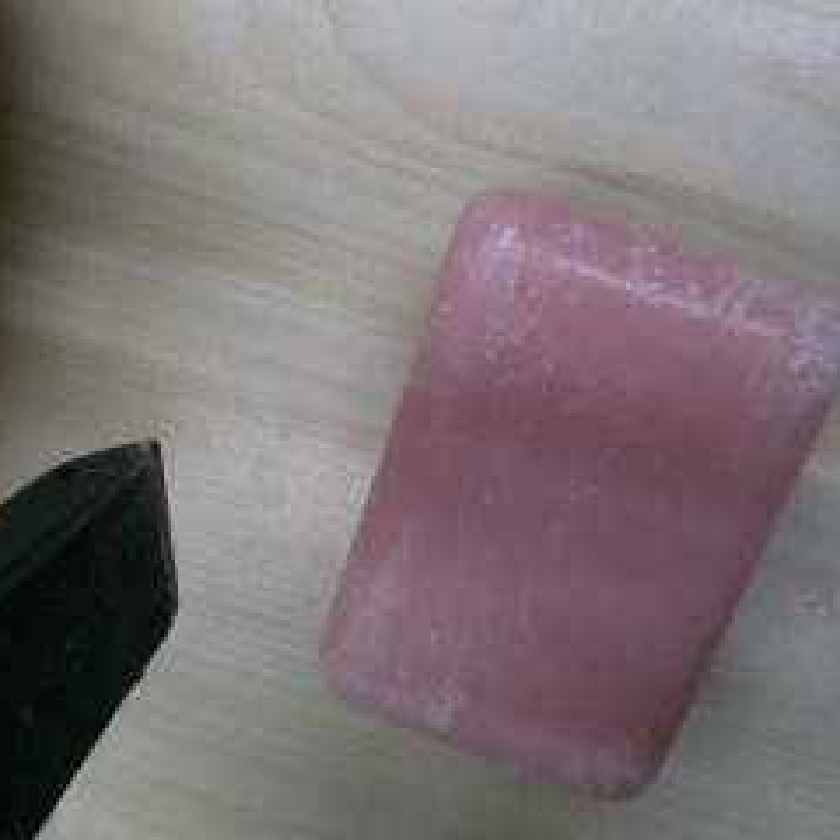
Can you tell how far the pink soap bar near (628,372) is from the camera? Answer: 9.5 centimetres.
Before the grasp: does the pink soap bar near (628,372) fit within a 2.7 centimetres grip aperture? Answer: No.
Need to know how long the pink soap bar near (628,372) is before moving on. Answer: 7.3 centimetres.
